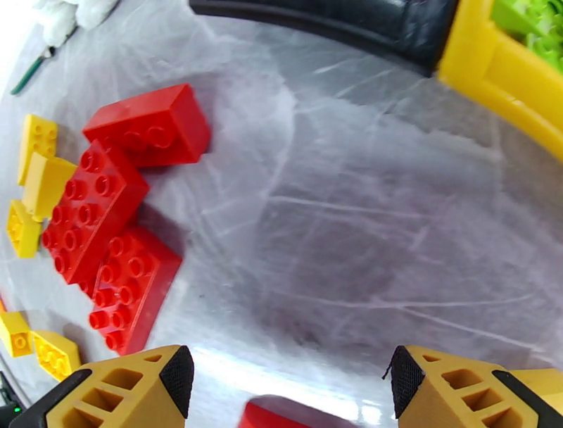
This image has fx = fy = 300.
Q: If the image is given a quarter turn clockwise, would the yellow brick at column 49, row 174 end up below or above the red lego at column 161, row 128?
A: Above
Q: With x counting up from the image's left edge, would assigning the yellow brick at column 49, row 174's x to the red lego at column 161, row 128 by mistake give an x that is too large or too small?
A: Too small
